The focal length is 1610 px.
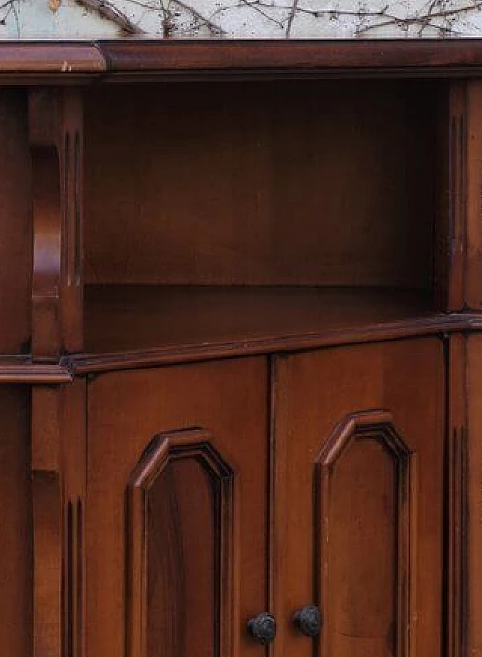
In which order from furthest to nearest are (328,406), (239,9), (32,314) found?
(239,9) → (328,406) → (32,314)

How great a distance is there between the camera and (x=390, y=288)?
2.97m

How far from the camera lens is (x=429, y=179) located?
2.90 metres

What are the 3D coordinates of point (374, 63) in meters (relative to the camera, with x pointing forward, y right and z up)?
(2.46, 0.20, 0.40)

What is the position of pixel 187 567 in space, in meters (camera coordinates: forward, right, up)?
(2.43, -0.08, -0.36)

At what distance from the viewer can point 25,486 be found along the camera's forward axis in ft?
7.32

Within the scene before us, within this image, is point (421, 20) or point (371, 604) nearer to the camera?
point (371, 604)

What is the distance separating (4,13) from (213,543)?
135 centimetres

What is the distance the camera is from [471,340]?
273 cm

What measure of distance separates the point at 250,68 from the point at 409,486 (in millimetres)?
773

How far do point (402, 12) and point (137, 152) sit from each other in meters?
0.73

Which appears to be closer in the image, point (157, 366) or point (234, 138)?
point (157, 366)

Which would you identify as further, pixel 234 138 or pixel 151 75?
pixel 234 138

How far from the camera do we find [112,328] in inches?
97.5

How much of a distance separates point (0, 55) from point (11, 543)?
0.67 meters

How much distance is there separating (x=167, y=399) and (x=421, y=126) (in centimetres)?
85

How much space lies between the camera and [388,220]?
9.79ft

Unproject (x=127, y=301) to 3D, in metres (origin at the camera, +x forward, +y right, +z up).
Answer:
(2.76, -0.19, 0.05)

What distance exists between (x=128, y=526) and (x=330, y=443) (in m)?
0.40

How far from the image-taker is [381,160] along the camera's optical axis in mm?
2975

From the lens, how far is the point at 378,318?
2646 millimetres

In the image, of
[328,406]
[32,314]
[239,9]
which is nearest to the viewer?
[32,314]

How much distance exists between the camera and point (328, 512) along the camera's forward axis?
2.58 metres
